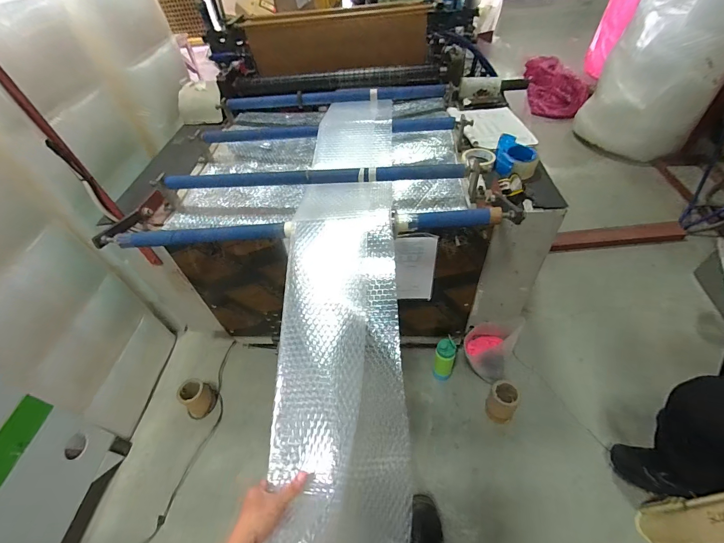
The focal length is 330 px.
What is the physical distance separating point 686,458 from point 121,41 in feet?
7.304

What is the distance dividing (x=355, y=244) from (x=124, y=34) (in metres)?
1.321

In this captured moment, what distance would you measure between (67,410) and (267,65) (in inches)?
57.49

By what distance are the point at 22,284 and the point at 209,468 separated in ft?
2.861

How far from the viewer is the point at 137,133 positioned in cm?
137.2

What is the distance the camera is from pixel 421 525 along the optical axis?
3.132 ft

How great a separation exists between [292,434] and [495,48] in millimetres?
2168

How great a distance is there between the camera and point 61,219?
1014 mm

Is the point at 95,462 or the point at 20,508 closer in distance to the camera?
the point at 20,508

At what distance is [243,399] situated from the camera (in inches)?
56.12

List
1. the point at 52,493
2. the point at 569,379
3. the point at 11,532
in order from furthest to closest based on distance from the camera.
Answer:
the point at 569,379 → the point at 52,493 → the point at 11,532

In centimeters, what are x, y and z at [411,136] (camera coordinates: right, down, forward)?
(16.6, -45.6, 112.9)

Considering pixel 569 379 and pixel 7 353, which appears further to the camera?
pixel 569 379

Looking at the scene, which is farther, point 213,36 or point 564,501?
point 213,36

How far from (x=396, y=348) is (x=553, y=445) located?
0.906 meters

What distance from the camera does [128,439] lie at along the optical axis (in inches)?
50.42

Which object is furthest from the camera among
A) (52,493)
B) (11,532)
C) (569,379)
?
(569,379)

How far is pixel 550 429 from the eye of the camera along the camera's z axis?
118.3cm

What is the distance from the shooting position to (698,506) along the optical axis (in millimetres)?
851

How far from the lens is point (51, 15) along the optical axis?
42.50 inches

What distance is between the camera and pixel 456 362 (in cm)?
135.0

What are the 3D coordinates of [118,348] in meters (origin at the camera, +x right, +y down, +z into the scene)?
(-0.926, 0.291, 1.267)

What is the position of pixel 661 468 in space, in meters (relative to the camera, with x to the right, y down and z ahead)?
(0.841, 0.554, 0.934)
